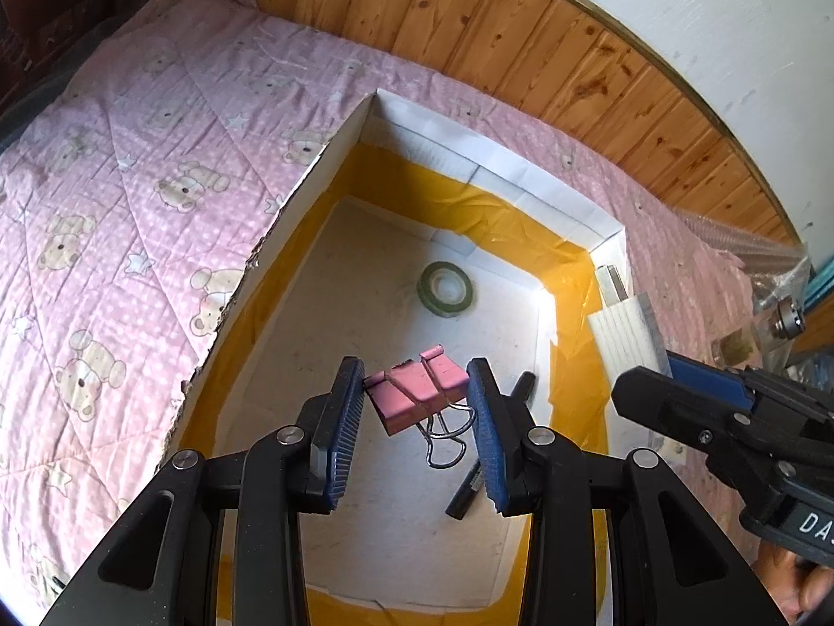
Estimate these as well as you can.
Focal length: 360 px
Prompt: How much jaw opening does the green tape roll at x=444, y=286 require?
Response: 4.9 cm

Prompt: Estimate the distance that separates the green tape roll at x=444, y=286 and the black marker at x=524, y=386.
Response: 10.8 cm

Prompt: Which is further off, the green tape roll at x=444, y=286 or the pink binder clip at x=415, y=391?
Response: The green tape roll

